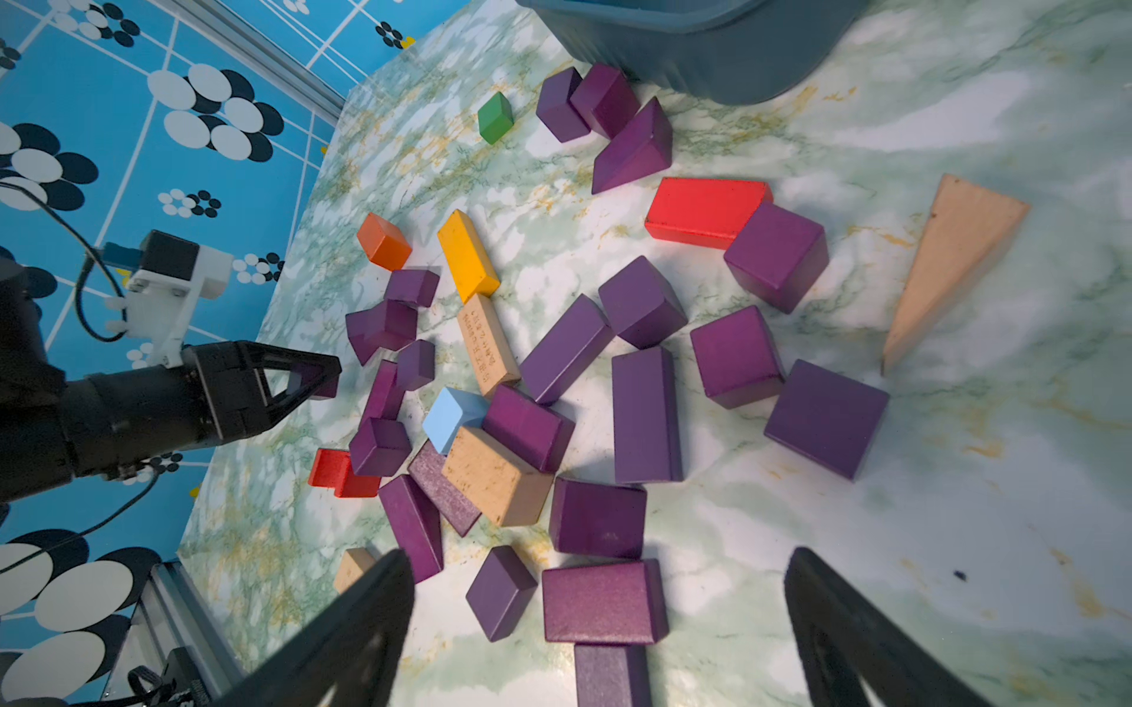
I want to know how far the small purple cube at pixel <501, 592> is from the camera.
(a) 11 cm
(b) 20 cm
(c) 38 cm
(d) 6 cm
(b)
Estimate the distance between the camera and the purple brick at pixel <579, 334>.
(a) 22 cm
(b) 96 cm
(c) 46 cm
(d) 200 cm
(a)
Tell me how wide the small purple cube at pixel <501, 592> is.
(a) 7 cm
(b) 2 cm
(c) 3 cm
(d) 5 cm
(c)
